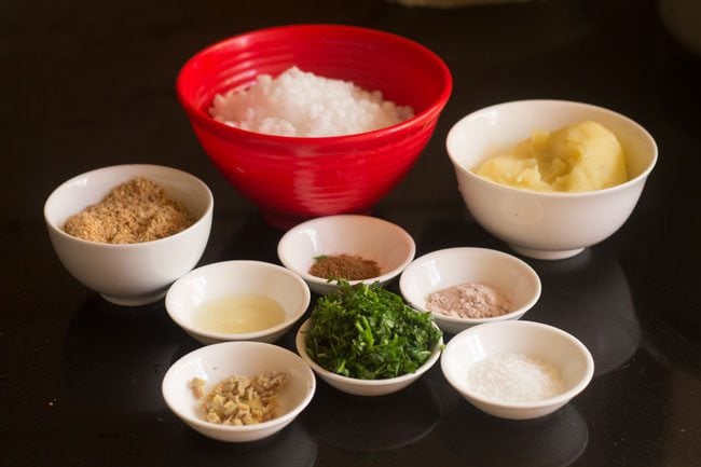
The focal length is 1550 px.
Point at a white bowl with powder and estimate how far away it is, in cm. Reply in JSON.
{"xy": [517, 368], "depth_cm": 84.0}
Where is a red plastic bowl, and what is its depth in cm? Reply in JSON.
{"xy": [317, 159], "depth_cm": 91.6}
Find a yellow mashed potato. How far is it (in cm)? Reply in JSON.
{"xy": [561, 161], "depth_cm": 95.8}
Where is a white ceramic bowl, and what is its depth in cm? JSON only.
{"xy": [539, 208], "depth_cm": 91.7}
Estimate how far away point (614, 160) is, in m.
0.955
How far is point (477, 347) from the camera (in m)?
0.852
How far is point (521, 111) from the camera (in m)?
1.009
